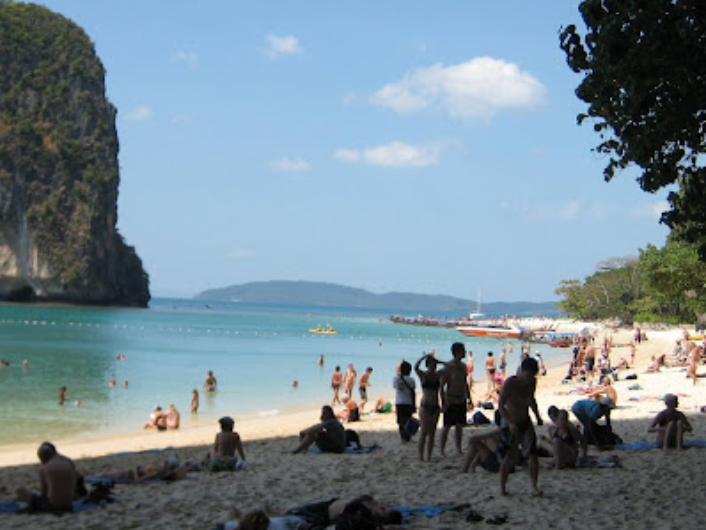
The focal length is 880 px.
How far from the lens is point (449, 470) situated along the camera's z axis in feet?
36.1

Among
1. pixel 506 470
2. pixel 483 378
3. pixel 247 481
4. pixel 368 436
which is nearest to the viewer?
pixel 506 470

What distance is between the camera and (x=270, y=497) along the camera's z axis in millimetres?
9770

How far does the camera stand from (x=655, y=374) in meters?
29.7

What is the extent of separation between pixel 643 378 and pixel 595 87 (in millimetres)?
22548

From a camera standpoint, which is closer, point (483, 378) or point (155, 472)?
point (155, 472)

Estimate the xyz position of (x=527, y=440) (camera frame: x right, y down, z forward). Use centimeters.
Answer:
(191, 193, 966)

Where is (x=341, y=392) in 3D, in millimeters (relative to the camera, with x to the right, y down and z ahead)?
(-408, 4500, 30937)

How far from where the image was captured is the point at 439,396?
39.4ft

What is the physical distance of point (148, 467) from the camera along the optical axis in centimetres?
1161

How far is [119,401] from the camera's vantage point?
2745cm

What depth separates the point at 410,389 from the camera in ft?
48.3

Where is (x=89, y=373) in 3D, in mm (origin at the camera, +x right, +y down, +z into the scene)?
(-11031, 4538, 36720)

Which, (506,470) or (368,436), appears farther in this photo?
(368,436)

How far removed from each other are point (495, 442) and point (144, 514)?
167 inches

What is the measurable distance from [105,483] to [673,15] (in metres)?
7.62

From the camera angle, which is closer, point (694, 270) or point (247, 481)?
point (247, 481)

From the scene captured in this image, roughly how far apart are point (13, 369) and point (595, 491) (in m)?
31.7

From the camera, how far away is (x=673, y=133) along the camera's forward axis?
25.9 ft

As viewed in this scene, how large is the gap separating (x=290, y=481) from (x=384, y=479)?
1.18m

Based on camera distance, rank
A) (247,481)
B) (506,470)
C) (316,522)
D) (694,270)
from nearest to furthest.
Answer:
(316,522), (506,470), (247,481), (694,270)

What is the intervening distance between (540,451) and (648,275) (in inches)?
630

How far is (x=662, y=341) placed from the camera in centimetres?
5218
